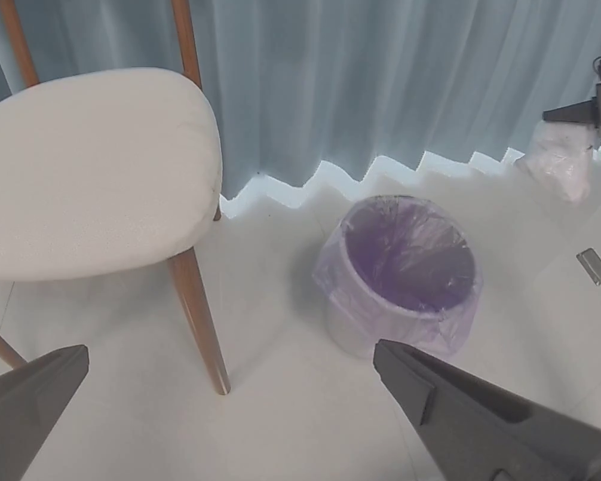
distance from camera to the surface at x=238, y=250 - 29.0 inches.
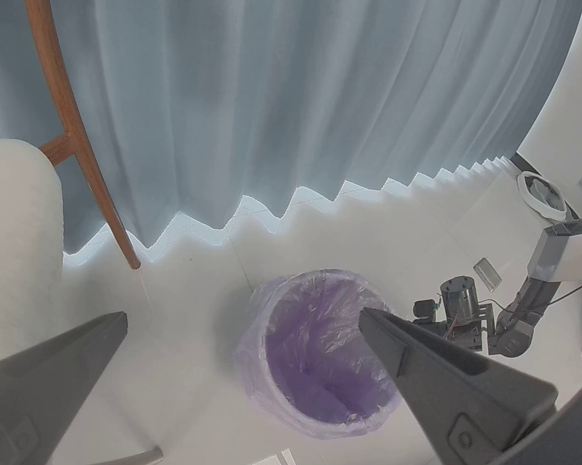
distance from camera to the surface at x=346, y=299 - 16.6 inches.
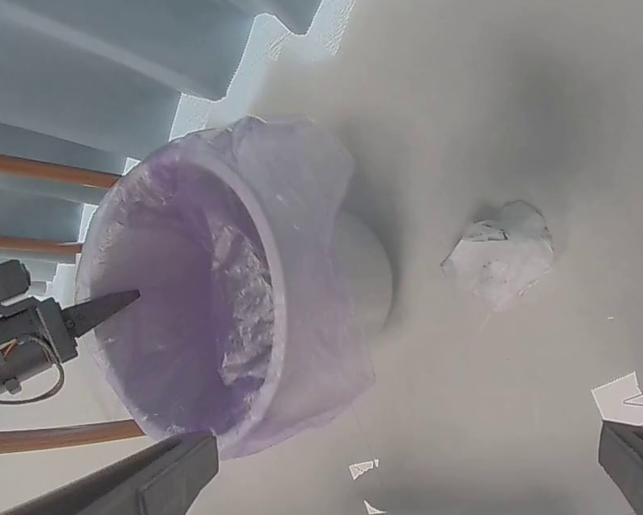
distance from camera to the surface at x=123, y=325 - 16.3 inches.
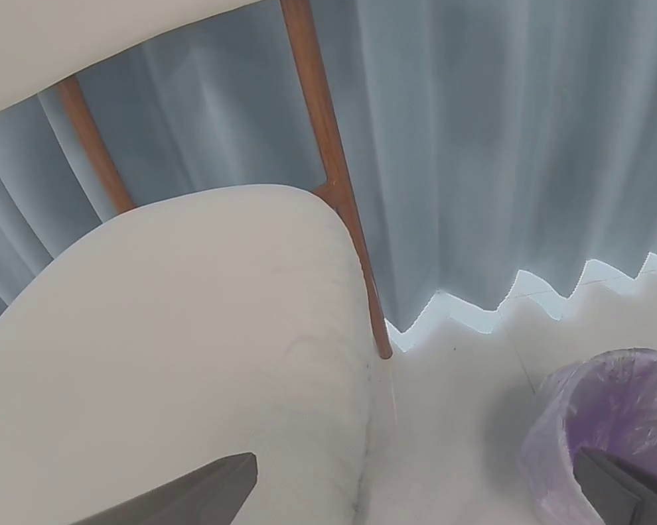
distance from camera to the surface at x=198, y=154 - 20.0 inches.
